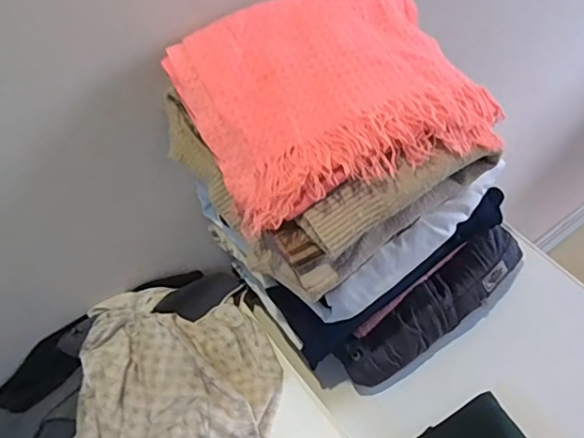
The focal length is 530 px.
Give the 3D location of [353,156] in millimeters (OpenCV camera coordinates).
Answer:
(53, -52, 452)

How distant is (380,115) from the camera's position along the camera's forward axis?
0.468 m

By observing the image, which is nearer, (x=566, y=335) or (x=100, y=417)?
(x=100, y=417)

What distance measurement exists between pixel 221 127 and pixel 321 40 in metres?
0.122

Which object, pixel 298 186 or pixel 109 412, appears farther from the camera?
pixel 109 412

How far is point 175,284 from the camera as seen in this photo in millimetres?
714

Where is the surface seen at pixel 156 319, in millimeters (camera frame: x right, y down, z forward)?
(-168, 127, 683)

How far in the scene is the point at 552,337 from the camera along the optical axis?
0.707 m

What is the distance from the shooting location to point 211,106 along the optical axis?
50.3cm

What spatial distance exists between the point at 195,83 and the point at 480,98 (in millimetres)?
273

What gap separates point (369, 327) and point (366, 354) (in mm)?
35

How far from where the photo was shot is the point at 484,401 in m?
0.596

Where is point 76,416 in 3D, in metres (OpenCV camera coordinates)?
(-0.235, 0.219, 0.601)

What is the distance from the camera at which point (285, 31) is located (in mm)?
517

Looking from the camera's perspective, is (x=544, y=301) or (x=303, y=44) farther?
(x=544, y=301)

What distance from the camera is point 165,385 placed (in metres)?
0.632

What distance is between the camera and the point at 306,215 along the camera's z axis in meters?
0.474

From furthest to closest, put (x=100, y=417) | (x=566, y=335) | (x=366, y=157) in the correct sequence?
(x=566, y=335) → (x=100, y=417) → (x=366, y=157)

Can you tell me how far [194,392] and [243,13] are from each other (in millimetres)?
410

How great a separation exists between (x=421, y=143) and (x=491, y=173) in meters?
0.185

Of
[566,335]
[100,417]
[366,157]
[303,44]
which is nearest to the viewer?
[366,157]

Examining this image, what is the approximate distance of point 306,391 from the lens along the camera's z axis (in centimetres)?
64.7

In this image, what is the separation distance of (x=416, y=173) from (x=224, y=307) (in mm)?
350
